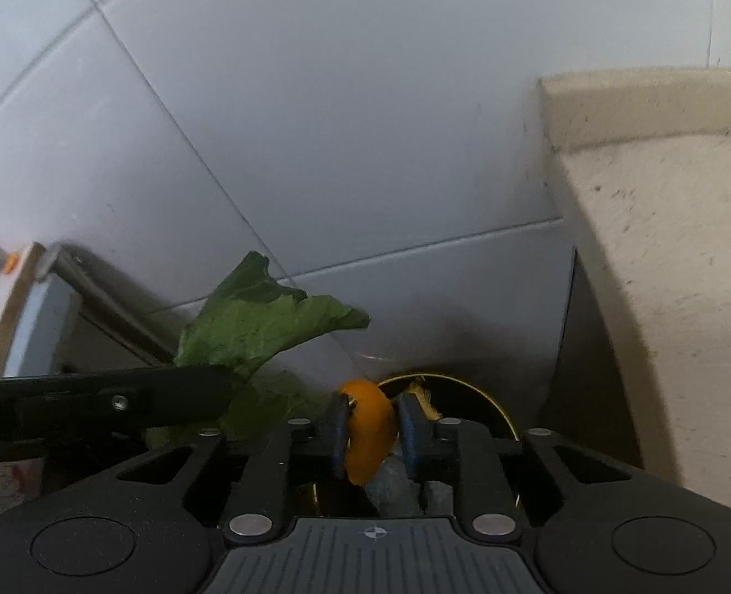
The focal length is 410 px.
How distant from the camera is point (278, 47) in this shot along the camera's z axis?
17.3 cm

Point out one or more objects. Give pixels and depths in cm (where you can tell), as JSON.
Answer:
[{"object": "orange peel", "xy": [371, 431]}, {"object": "trash bin", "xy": [492, 404]}, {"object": "green leaf", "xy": [260, 327], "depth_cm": 15.9}, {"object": "grey ledge", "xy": [39, 316], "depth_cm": 23.9}, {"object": "beige countertop", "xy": [679, 266], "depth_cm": 13.6}]

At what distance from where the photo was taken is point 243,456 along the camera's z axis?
0.08 meters

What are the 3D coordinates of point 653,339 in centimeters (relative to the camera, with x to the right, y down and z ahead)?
(10.7, 1.5, 12.6)

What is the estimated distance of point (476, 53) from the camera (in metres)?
0.18

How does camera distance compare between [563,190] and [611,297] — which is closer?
[611,297]

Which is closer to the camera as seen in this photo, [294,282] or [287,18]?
[287,18]

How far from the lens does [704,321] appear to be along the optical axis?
0.12 m

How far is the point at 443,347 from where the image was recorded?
0.40m

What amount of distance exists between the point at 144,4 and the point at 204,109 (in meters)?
0.07

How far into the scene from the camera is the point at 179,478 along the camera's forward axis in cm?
6.5

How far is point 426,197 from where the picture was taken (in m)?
0.26

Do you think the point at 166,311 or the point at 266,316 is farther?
the point at 166,311

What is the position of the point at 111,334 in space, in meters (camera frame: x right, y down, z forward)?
(-0.236, 0.033, 0.331)

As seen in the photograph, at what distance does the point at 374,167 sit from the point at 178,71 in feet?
0.41

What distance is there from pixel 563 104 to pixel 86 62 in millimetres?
258

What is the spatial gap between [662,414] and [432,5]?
7.76 inches

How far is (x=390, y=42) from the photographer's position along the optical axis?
174mm
